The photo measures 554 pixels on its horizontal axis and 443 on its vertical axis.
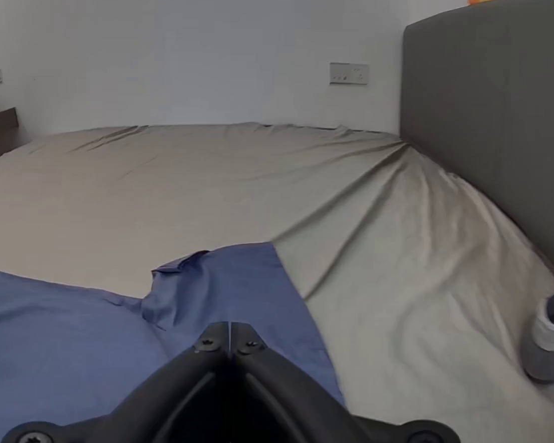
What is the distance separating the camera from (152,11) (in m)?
0.980

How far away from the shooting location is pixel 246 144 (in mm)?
950

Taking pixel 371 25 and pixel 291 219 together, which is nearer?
pixel 291 219

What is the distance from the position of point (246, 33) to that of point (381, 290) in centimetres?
116.4

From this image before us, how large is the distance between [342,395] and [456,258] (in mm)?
312

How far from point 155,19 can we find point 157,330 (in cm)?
134.4

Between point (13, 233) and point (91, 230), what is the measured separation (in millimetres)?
207

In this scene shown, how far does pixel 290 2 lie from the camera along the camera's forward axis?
0.975m

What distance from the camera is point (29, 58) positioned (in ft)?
3.387

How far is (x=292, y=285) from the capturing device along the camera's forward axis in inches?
13.97

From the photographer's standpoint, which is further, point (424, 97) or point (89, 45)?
point (89, 45)

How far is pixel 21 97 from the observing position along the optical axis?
1.153 meters

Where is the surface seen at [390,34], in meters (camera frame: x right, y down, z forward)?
(0.533, -0.795, 1.018)

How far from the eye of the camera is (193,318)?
0.958 ft

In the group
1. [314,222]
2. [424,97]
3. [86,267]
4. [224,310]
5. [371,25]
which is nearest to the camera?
[224,310]

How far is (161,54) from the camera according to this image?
109.3cm

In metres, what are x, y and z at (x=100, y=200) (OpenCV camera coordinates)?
(-0.399, -0.044, 0.562)

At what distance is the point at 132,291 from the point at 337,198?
0.423 meters

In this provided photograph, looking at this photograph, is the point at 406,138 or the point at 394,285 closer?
the point at 394,285

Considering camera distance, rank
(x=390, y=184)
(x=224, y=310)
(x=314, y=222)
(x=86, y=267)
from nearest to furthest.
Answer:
(x=224, y=310) < (x=86, y=267) < (x=314, y=222) < (x=390, y=184)

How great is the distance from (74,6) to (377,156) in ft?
5.298

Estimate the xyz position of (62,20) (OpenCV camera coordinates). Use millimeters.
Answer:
(-1100, -1079, 947)

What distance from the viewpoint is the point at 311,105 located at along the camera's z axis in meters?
1.206
